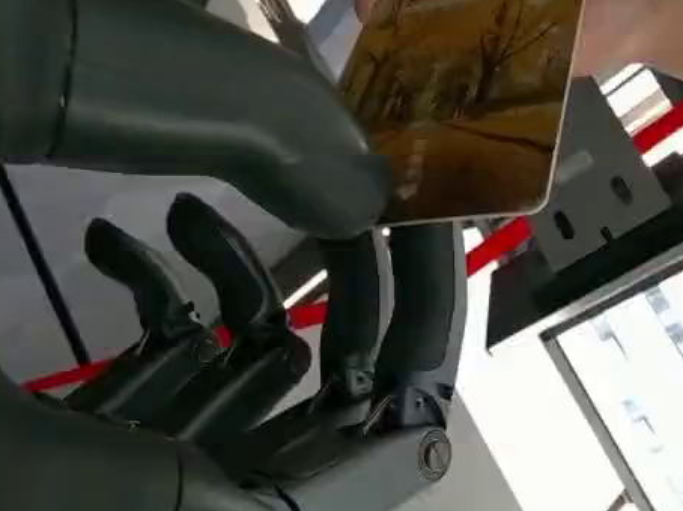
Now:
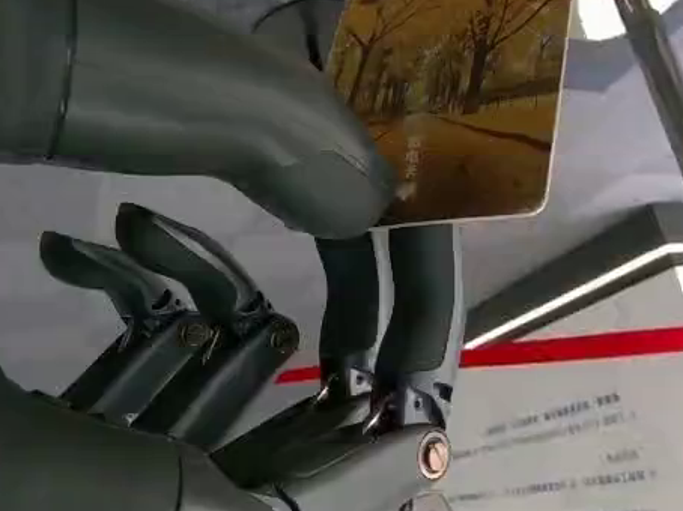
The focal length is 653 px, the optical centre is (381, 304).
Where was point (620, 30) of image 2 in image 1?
[277, 39]
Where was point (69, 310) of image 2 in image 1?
out of view
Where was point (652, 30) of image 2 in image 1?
[300, 36]
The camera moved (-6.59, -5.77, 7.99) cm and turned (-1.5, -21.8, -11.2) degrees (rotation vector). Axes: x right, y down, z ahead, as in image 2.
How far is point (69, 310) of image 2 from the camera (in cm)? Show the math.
Same point in image 1: out of view, so can't triangulate
Depth ≈ 280.3 cm
